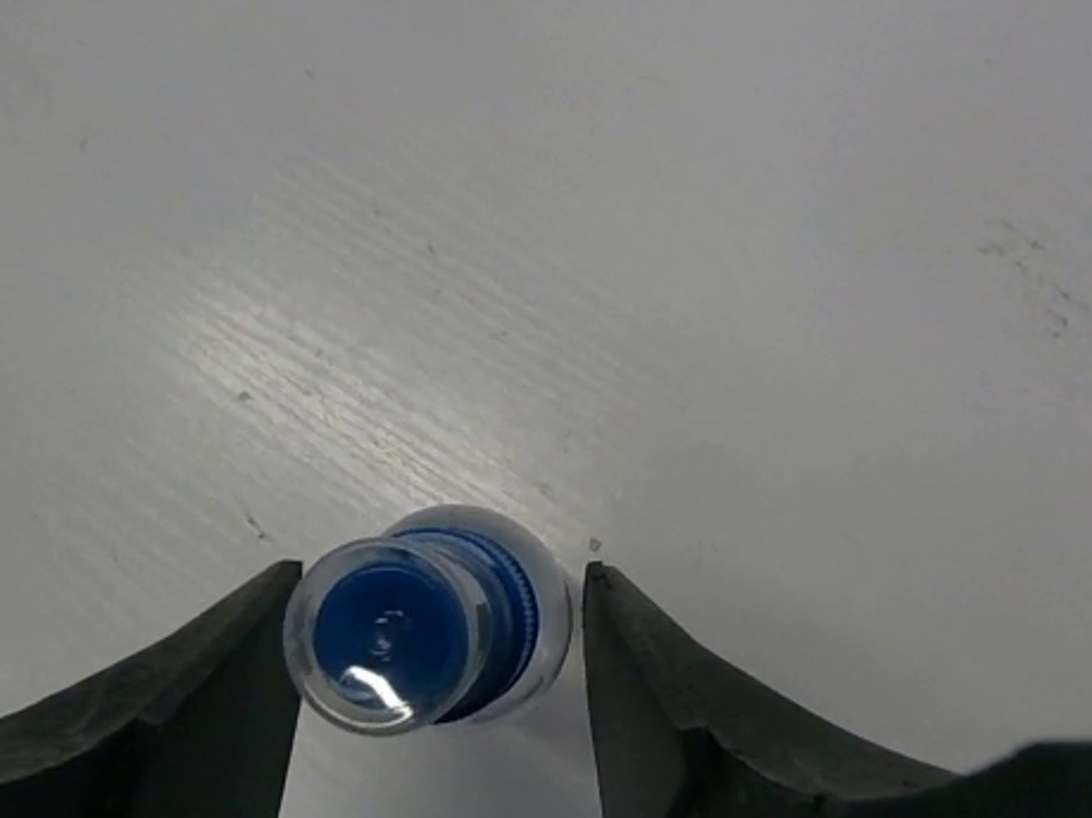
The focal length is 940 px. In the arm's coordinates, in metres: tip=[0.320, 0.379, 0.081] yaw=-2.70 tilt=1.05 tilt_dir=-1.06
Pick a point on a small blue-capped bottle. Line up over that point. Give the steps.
Small blue-capped bottle: at (410, 640)
Where the gripper would land: (441, 588)
Gap right in the picture ≈ 0.010 m (as if seen from straight overhead; perspective puts the point's pixel left of the landing spot)
Gap up in the picture ≈ -0.008 m
Picture right, in the arm's axes = (cos(yaw), sin(yaw)) = (cos(-2.70), sin(-2.70)) = (-0.904, -0.427)
Picture up, in the arm's axes = (-sin(yaw), cos(yaw)) = (0.427, -0.904)
Move = gap right × picture right + gap up × picture up = 0.010 × (-0.904, -0.427) + (-0.008) × (0.427, -0.904) = (-0.012, 0.003) m
Goal = tip + move = (0.320, 0.379) + (-0.012, 0.003) = (0.308, 0.382) m
Length of the move = √((-0.012)² + 0.003²) = 0.012 m
Already lined up (within 0.02 m)? 0.012 < 0.02, so yes
